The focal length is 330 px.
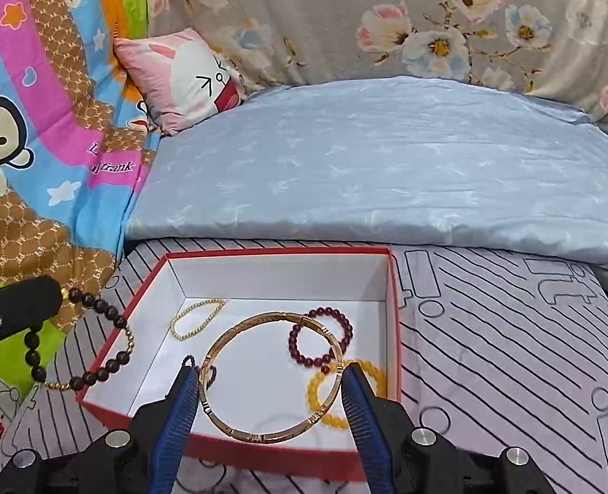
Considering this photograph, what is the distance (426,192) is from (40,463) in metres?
0.454

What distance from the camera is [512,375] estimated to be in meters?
0.231

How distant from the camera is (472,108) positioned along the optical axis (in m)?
0.774

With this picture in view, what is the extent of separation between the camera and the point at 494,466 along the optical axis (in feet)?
0.206

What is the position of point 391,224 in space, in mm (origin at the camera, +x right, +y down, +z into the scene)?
(101, -27, 380)

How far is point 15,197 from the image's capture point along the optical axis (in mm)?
365

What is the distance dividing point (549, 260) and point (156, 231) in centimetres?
53.9

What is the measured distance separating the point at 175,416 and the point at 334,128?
2.221 feet

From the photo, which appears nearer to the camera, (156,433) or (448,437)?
(156,433)

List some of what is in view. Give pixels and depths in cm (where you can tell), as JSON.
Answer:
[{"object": "red-rimmed box", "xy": [393, 339], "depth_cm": 22.6}, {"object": "gold bangle", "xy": [272, 376]}]

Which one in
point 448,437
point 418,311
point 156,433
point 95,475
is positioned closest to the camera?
point 95,475

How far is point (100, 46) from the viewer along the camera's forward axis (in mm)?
603

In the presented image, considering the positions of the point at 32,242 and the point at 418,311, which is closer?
the point at 418,311

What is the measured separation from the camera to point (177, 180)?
0.556 metres

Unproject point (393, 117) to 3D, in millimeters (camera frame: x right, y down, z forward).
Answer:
(211, -305, 722)

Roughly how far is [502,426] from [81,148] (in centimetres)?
75.2

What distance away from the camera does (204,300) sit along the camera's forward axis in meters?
0.354

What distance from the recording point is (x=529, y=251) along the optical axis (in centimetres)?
34.7
